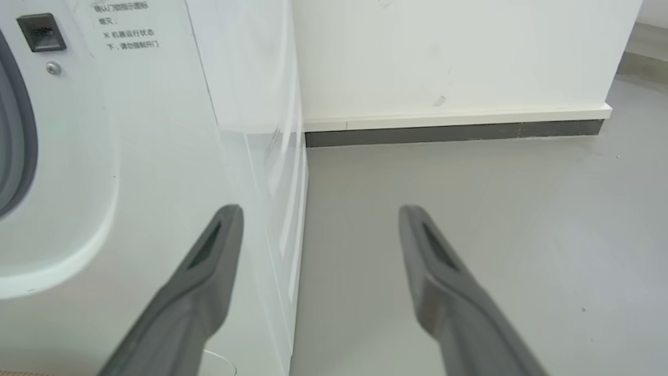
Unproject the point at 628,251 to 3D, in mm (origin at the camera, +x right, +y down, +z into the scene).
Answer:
(509, 109, 698)

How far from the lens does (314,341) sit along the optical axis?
0.595m

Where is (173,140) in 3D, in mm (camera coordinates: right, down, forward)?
(-109, -32, 263)

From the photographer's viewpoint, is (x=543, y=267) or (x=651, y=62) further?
(x=651, y=62)

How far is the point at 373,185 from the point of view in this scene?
0.876 meters

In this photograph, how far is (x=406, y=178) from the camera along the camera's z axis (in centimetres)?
88.7

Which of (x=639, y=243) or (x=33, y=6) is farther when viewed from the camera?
(x=639, y=243)

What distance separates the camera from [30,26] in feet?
0.764

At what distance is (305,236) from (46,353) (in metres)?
0.441

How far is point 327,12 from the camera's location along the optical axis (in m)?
0.801

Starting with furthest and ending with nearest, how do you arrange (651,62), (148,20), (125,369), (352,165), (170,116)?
1. (651,62)
2. (352,165)
3. (170,116)
4. (148,20)
5. (125,369)

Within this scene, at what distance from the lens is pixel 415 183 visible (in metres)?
0.871

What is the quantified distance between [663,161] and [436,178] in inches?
19.42

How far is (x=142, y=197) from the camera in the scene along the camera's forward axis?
294 millimetres

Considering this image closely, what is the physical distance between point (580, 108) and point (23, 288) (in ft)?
3.435

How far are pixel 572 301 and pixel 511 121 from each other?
1.437ft

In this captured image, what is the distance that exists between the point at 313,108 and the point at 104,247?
2.195ft

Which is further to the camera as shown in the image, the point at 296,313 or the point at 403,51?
the point at 403,51

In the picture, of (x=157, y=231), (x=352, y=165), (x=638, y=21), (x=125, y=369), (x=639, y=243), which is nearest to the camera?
(x=125, y=369)

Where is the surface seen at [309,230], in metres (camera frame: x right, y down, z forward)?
(-0.049, 0.084, 0.780)

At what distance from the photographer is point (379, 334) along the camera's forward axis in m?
0.600

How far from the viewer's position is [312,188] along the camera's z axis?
0.882 m

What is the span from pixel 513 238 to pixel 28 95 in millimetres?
732
